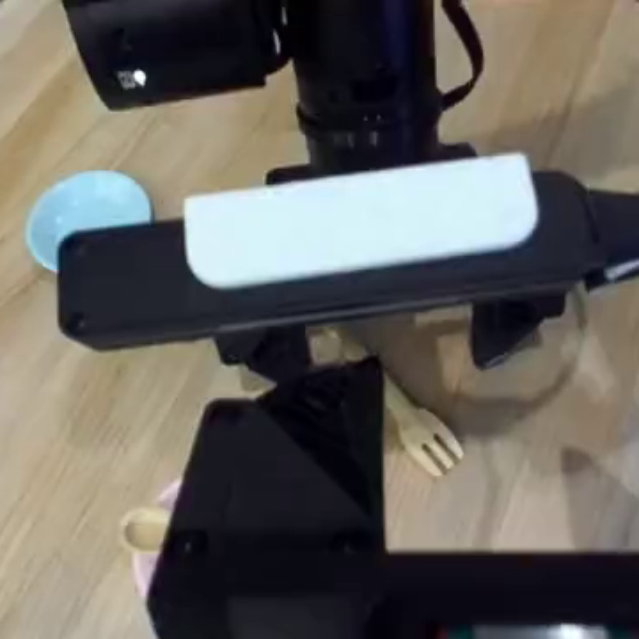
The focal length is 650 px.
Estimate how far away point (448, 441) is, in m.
0.360
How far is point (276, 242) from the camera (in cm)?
14.4
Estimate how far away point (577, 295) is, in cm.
39.8
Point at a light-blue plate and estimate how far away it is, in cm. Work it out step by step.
Position in the image: (96, 201)
Endpoints: (25, 242), (137, 184)
Apparent span = sqrt((137 - 25)^2 + (242 - 184)^2) = 126 px
Actual span: about 7.8 cm
Distance = focal length * actual span / apparent span = 650 * 7.8 / 126 = 40.2 cm
